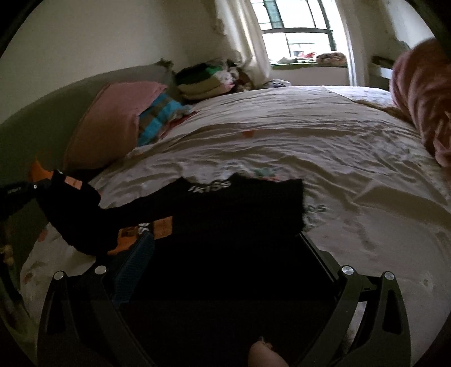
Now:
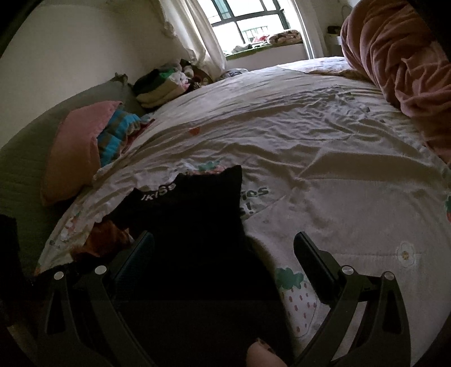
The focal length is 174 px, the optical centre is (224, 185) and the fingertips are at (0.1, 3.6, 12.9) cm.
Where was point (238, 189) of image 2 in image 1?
[302, 202]
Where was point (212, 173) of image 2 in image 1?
[271, 180]
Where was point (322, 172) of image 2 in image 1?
[372, 202]
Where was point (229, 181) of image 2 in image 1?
[291, 192]
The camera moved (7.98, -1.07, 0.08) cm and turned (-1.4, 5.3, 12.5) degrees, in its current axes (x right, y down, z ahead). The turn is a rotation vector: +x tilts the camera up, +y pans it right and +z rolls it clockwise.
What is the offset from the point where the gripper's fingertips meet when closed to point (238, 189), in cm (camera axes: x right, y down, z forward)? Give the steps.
Match in image 1: (302, 202)
Lens distortion: too large to triangulate
Estimated depth ≈ 25.7 cm
Right of the camera = (x - centre x) × depth / focal length = (238 - 224) × 25.7 / 174 = 2.1 cm
Down from the camera = (y - centre y) × depth / focal length = (189 - 185) × 25.7 / 174 = 0.6 cm
Offset = (right, down, depth) - fingertips = (2.1, 0.6, 25.7) - (0.1, 3.6, 12.9) = (2.0, -3.0, 12.8) cm
Would closing now pinch that exact spot? no
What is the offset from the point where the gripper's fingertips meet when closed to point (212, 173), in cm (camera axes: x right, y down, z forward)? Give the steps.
Match in image 1: (271, 180)
Lens distortion: small
Without the rotation = (271, 180) rotated by (1.4, -5.3, -12.5) degrees = (252, 168)
Disparity in x = 252 - 212 = 40 px
Pixels from centre = 252 - 224 = 28 px
Depth = (focal length × move right - pixels from centre × move ahead) / disparity = (174 × 7.98 - 28 × 0.08) / 40 = (1388.52 - 2.24) / 40 = 1386.28 / 40 = 34.7 cm
Right of the camera = (x - centre x) × depth / focal length = (212 - 224) × 34.7 / 174 = -2.4 cm
Down from the camera = (y - centre y) × depth / focal length = (173 - 185) × 34.7 / 174 = -2.4 cm
Offset = (right, down, depth) - fingertips = (-2.4, -2.4, 34.7) - (0.1, 3.6, 12.9) = (-2.5, -6.0, 21.8) cm
Would closing now pinch that exact spot? no
